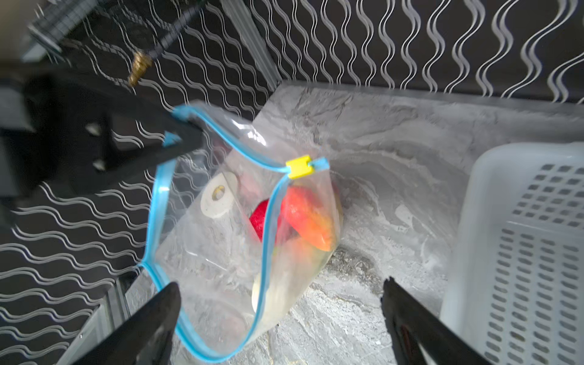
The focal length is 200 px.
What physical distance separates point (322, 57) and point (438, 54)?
256 millimetres

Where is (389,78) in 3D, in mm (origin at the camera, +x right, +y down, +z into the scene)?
(243, -208, 458)

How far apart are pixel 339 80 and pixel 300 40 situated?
0.141 m

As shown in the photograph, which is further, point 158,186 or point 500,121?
point 500,121

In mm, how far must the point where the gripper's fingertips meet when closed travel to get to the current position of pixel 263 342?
303

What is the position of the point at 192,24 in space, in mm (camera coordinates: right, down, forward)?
(-220, -351, 501)

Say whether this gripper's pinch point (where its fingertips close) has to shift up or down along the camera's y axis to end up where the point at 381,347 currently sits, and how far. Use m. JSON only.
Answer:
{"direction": "down", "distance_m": 0.152}

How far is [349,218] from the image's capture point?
13.95 inches

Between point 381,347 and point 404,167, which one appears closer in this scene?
point 381,347

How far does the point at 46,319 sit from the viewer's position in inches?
18.74

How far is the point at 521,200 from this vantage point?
231 millimetres

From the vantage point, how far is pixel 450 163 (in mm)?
321

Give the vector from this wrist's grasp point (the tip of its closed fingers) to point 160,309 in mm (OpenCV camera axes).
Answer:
(-45, -3, -17)

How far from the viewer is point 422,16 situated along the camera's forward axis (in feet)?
1.112

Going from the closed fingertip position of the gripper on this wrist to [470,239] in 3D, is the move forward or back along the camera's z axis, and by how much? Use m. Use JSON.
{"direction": "forward", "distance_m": 0.094}

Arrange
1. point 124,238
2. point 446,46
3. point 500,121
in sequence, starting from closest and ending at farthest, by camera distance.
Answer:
point 500,121
point 446,46
point 124,238

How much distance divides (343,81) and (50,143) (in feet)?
1.867

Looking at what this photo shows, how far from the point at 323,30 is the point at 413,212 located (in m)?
0.413

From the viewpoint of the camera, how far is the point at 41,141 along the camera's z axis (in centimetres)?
10.4

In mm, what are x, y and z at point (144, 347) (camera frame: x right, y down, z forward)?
(-47, 55, 71)

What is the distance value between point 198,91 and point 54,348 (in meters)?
0.707

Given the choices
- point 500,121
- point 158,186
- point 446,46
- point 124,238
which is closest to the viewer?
point 158,186

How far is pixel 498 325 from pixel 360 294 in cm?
14.1

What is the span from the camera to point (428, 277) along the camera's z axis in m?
0.269

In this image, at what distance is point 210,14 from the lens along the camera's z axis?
0.524 m

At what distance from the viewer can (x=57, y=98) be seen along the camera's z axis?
4.10 inches
